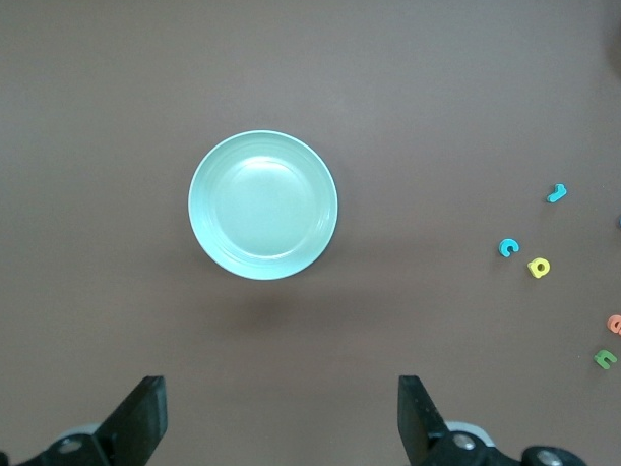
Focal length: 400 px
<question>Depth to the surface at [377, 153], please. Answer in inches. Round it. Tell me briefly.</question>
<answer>The camera sees the surface at [377, 153] at a depth of 21 inches.</answer>
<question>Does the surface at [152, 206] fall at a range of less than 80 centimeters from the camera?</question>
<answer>yep</answer>
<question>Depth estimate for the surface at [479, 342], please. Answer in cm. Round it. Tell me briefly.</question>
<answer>The z-distance from the camera to the surface at [479, 342] is 58 centimeters.</answer>
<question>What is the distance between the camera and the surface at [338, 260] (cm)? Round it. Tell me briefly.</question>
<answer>From the lens, the surface at [338, 260] is about 56 centimeters away.</answer>
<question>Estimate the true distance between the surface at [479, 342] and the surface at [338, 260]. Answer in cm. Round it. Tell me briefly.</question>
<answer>The real-world distance between the surface at [479, 342] and the surface at [338, 260] is approximately 24 centimeters.</answer>
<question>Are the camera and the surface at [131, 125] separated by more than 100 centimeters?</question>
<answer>nope</answer>
